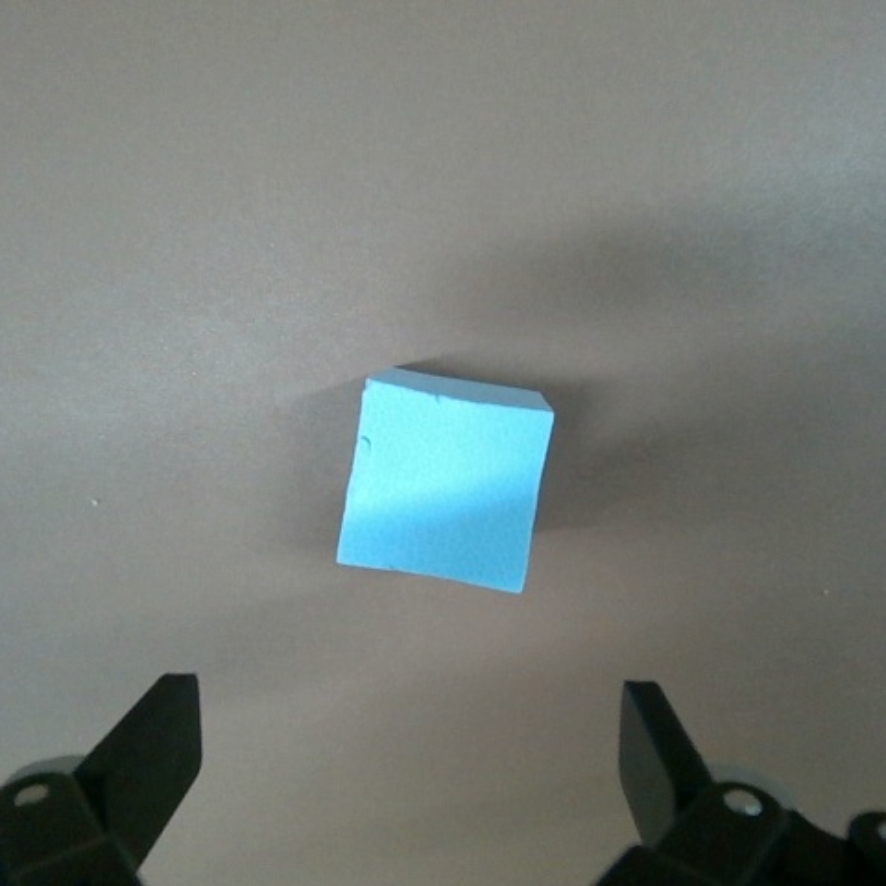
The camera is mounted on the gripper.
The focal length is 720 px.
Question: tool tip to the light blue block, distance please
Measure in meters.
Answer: 0.076

